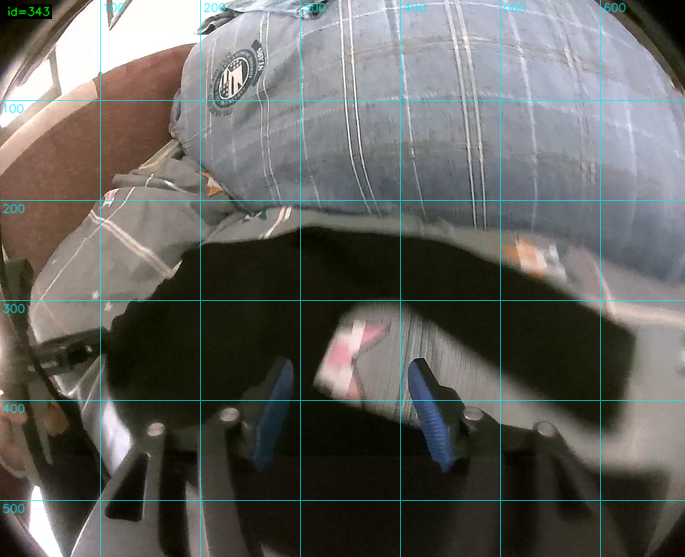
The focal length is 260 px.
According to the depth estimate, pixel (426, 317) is 7.9 in from the camera.
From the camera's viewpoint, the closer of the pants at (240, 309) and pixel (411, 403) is pixel (411, 403).
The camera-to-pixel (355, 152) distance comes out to 12.7 in.
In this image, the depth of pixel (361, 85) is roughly 10.6 in.
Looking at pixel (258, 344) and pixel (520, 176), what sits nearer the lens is pixel (258, 344).
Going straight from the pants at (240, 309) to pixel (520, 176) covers 13.7 in.
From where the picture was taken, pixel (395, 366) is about 7.1 in away.
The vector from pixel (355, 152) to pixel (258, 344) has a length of 10.9 in.
